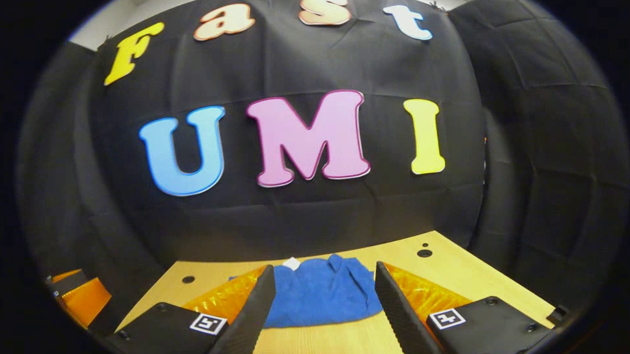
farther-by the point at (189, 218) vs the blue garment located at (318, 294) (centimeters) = 13.4
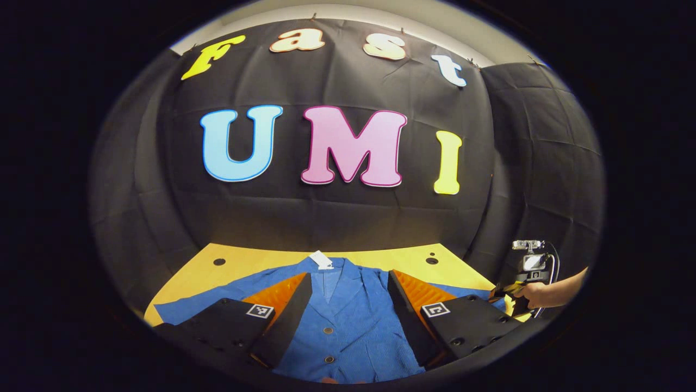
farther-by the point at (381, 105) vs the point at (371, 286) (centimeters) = 9.3
